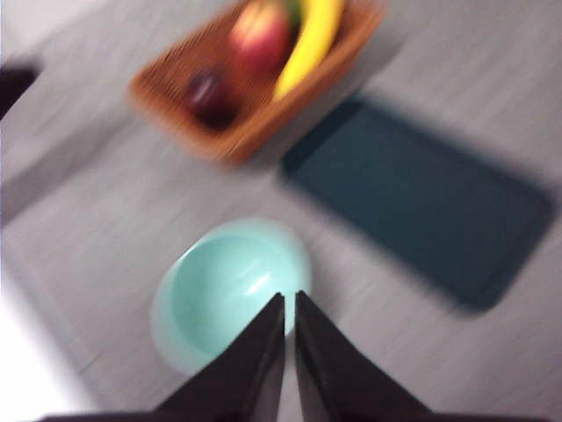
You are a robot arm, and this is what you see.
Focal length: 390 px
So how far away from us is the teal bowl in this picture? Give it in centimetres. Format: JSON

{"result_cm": 37.8}

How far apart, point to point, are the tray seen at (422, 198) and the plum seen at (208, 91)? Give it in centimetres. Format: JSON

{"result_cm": 27.0}

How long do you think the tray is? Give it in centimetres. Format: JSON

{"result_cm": 27.2}

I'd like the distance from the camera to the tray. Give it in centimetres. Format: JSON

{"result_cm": 41.7}

